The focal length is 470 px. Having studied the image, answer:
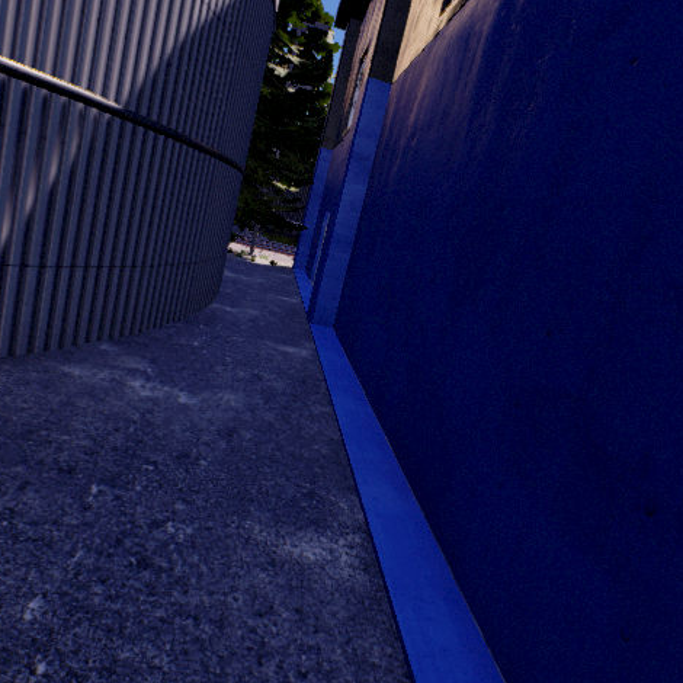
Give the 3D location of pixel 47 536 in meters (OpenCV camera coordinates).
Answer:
(-1.70, 1.11, 2.83)

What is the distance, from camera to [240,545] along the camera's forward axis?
10.3 feet

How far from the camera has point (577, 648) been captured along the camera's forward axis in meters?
2.13

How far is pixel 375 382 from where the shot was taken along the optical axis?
19.5 ft

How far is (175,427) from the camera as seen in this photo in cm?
438

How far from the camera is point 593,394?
7.37ft

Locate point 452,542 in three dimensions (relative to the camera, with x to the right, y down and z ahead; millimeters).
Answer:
(774, 1376, 3348)

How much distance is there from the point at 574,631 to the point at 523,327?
1.56 m

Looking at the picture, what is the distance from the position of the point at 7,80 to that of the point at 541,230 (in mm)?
4735

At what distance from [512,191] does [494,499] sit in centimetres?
214

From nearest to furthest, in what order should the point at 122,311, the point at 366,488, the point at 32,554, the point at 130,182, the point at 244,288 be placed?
1. the point at 32,554
2. the point at 366,488
3. the point at 130,182
4. the point at 122,311
5. the point at 244,288

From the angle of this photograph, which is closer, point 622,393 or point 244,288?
point 622,393

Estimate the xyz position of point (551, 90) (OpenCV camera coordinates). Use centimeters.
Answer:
(145, -174, 304)

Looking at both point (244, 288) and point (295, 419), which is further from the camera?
point (244, 288)

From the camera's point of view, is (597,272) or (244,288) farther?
(244,288)

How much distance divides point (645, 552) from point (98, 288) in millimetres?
5862

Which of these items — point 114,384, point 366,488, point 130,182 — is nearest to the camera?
point 366,488

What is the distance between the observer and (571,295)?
8.24 feet

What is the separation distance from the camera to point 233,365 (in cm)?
634

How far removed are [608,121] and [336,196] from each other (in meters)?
7.61

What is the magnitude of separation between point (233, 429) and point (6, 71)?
3.83 m

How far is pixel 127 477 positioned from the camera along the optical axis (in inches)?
139

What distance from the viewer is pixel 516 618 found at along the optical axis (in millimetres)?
2556
